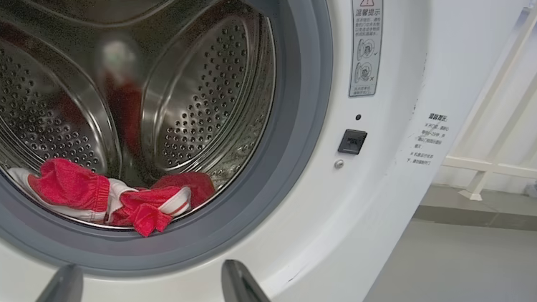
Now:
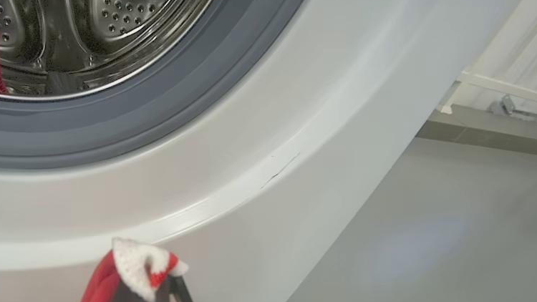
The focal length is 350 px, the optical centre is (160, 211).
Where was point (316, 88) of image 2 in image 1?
[314, 223]
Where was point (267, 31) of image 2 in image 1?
[276, 195]
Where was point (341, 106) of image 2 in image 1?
[333, 235]
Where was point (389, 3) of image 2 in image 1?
[355, 175]
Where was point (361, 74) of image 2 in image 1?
[343, 214]
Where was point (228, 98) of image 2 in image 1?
[254, 231]
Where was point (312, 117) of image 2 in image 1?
[313, 241]
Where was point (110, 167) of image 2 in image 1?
[178, 274]
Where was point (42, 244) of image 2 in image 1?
out of view
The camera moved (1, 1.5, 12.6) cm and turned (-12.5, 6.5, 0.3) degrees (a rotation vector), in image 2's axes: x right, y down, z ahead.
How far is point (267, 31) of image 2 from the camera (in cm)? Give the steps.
Same point in image 1: (276, 195)
Lens distortion: small
Without the rotation = (276, 195) rotated by (12.5, -6.5, -0.3) degrees = (236, 118)
Parallax in y = 118 − 31 = 87 px
Pixels from centre = 118 − 211 = -93 px
Depth = (focal length × move down − pixels from centre × move ahead) / parallax = (350 × 1.5 − (-93) × 12.6) / 87 = (525 − (-1171.8)) / 87 = 1696.8 / 87 = 19.5 cm
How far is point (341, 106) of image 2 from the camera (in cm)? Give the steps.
Same point in image 1: (333, 235)
Lens distortion: small
Without the rotation = (333, 235) rotated by (12.5, -6.5, -0.3) degrees = (287, 158)
Parallax in x = 287 − 341 = -54 px
Pixels from centre = 287 − 160 = 127 px
Depth = (focal length × move right − pixels from centre × move ahead) / parallax = (350 × 1 − 127 × 12.6) / (-54) = (350 − 1600.2) / (-54) = -1250.2 / (-54) = 23.2 cm
